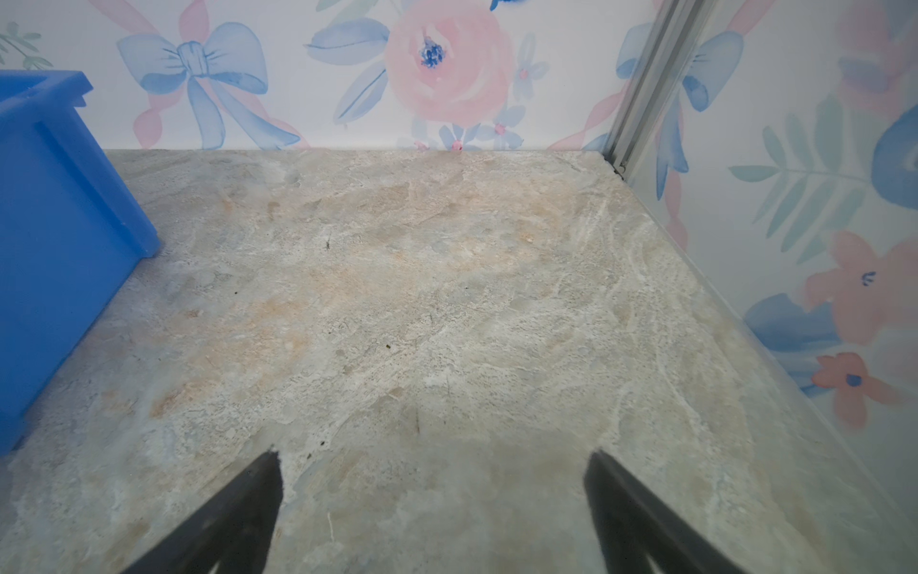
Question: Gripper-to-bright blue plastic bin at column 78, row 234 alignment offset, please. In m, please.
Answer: left: 0.227 m / up: 0.021 m

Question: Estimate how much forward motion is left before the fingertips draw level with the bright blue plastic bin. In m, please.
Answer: 0.138 m

